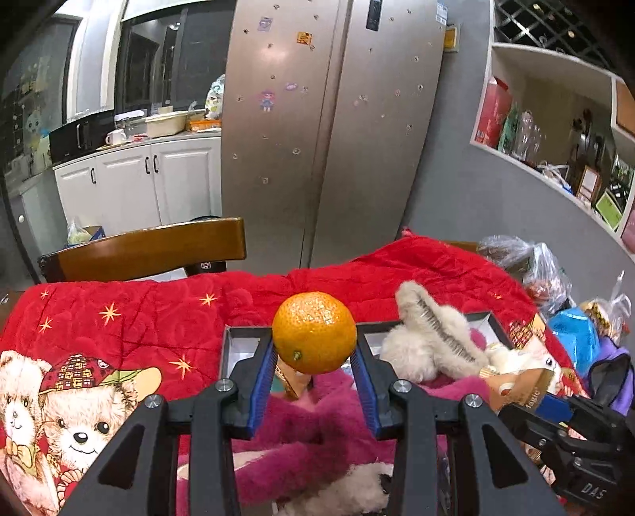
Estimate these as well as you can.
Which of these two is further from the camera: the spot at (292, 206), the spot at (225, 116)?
The spot at (292, 206)
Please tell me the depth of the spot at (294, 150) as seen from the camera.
35.0 inches
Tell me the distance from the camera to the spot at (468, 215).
32.5 inches
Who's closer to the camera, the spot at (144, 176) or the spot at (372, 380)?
The spot at (372, 380)
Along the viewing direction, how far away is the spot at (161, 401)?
2.5 inches
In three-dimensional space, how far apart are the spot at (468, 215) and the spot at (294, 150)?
29.9 inches
